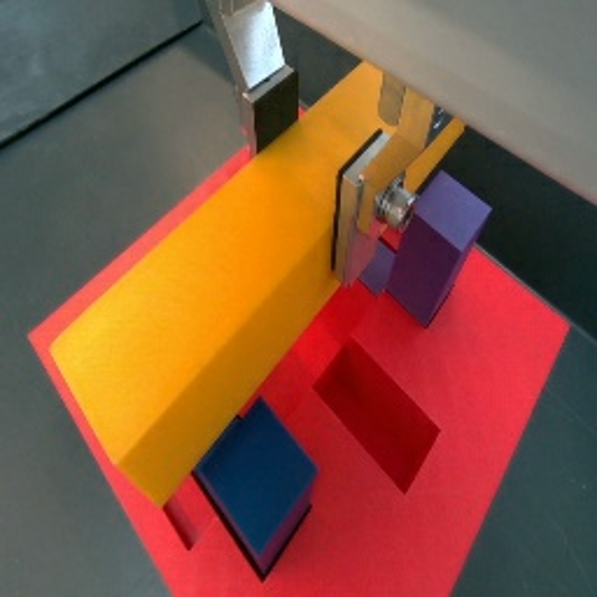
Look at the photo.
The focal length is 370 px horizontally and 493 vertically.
1. Along the optical axis, what's the offset from the point at 371,166 to the point at 290,395 (centimetres)? Digits only.
10.2
2. How much more remote from the camera is the point at 299,59 than the point at 416,31 (centimetres)? Digits only.
30.4
3. Range to the point at 507,315 (centimetres)? Digits only.
22.0
4. distance camera the point at 546,385
Use centimetres. Digits only.
26.2
5. What's the depth to the point at 178,367 (centimetres)? Digits only.
9.5
6. how far is it the point at 371,166 to the point at 507,315
Use centimetres. Digits only.
16.1
